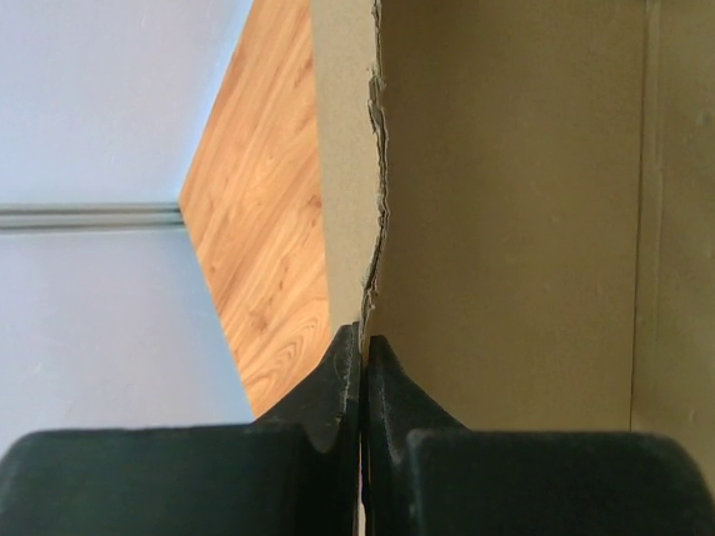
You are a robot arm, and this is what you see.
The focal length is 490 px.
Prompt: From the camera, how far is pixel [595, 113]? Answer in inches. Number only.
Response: 9.4

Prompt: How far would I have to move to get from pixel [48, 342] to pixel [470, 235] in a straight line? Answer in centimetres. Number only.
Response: 60.4

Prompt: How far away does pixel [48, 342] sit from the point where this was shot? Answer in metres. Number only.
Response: 0.611

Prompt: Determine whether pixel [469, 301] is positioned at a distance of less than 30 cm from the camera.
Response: Yes

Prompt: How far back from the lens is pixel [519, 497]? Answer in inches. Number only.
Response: 1.2

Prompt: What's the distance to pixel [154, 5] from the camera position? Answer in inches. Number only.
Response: 20.4

